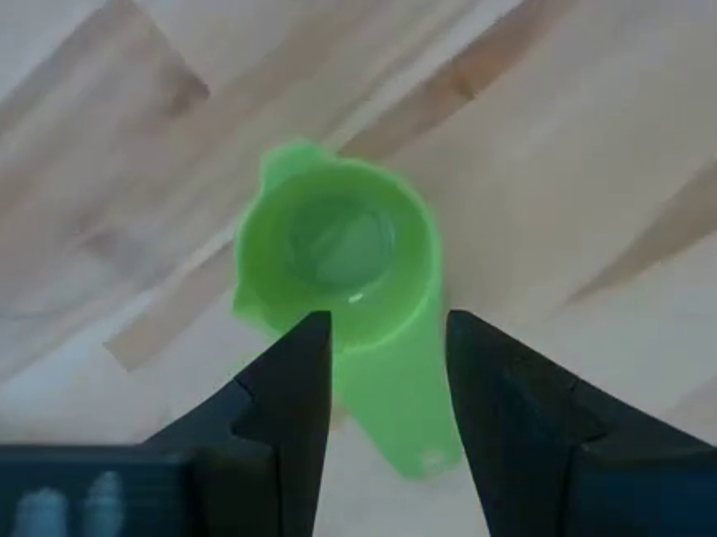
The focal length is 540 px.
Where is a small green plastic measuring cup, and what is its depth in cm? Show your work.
Position in the image: (337, 237)
Edges: (247, 321), (442, 302)
Span in pixels = sqrt((442 - 247)^2 + (321 - 302)^2) = 196 px
Actual span: about 6.4 cm
Distance = focal length * actual span / span in pixels = 540 * 6.4 / 196 = 17.6 cm
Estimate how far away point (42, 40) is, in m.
0.180
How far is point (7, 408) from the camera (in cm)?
21.4
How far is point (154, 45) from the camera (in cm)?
18.2
